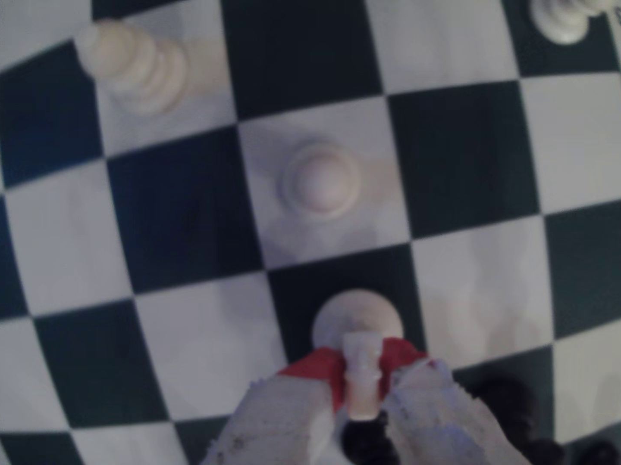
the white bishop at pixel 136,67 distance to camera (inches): 4.0
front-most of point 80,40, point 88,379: point 80,40
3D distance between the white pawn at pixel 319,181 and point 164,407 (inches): 3.0
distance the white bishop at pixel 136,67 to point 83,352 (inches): 3.2
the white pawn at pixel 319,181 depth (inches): 4.6
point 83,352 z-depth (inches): 5.4
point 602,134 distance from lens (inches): 5.1
